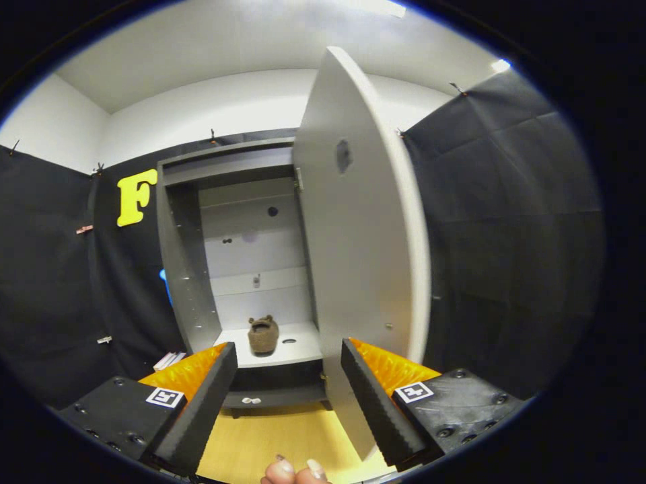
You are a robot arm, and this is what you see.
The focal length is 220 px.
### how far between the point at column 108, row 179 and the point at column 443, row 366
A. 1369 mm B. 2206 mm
B. 2206 mm

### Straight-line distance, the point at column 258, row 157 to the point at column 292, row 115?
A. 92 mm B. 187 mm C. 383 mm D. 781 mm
D. 781 mm

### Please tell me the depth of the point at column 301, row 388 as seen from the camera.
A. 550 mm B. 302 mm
A. 550 mm

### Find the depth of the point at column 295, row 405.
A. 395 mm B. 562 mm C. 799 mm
B. 562 mm

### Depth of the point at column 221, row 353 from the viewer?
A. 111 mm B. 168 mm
A. 111 mm

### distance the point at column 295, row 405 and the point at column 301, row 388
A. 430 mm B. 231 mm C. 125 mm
C. 125 mm

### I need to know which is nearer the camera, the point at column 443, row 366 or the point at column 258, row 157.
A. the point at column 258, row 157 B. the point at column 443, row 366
A. the point at column 258, row 157

